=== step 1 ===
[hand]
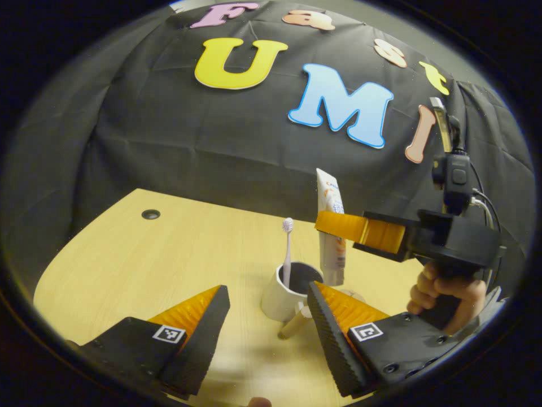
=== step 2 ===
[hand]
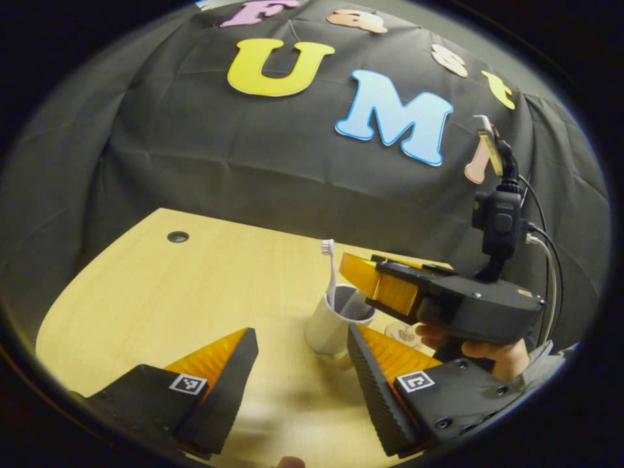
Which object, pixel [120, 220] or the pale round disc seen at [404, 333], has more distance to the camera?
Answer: pixel [120, 220]
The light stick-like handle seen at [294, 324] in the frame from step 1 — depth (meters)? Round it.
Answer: 0.21 meters
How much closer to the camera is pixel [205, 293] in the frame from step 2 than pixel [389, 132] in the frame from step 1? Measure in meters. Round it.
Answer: 0.20 meters
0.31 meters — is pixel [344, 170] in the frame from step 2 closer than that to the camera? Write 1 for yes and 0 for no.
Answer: 0
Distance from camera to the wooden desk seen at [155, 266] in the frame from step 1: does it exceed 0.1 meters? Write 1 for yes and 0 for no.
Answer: 1
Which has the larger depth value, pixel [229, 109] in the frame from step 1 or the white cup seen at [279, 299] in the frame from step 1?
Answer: pixel [229, 109] in the frame from step 1
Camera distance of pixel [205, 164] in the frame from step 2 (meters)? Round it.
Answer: 0.56 meters
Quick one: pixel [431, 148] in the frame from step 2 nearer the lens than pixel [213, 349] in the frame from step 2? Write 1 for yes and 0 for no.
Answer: 0
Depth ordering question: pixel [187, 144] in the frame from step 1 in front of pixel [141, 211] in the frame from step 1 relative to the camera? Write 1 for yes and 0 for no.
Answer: 0
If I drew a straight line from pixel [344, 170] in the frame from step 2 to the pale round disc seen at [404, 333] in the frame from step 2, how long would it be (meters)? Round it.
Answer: 0.53 meters
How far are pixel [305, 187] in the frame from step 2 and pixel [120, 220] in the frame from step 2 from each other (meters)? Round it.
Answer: 0.79 meters
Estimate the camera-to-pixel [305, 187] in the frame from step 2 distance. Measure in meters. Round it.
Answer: 0.63 meters
